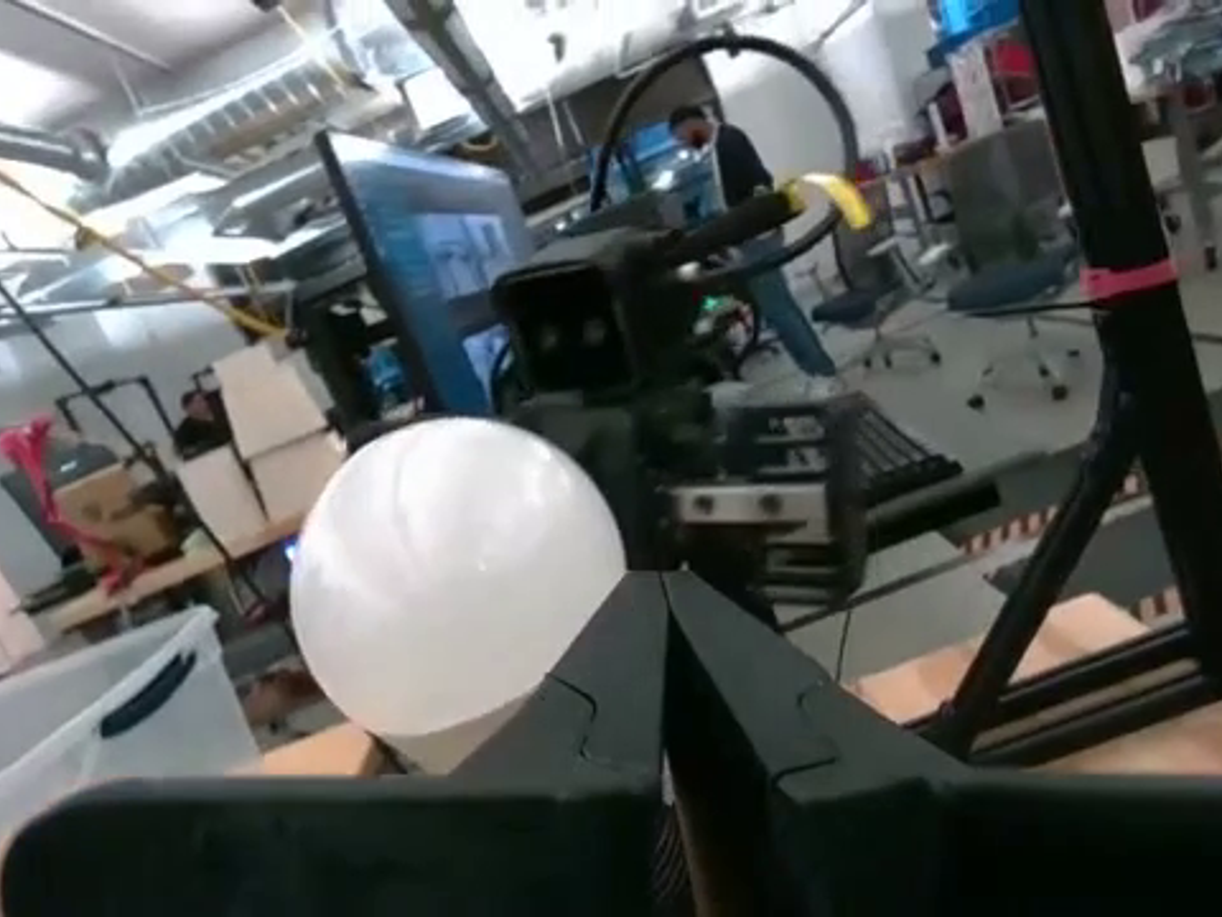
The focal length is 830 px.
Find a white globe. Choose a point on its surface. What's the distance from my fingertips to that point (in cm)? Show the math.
Where the fingertips would meet: at (674, 610), depth: about 11.0 cm
White globe: at (456, 571), depth: about 13.0 cm
Ahead = object depth - fingertip depth = 13.0 - 11.0 = 2.0 cm
Right of the fingertips: about -3.2 cm
Down from the fingertips: about -0.2 cm
Straight-line distance = sqrt(ahead^2 + right^2 + down^2) = sqrt(2.0^2 + (-3.2)^2 + (-0.2)^2) = 3.8 cm
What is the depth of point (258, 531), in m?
2.183
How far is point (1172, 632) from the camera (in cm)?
59.8
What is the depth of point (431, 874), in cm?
3.6
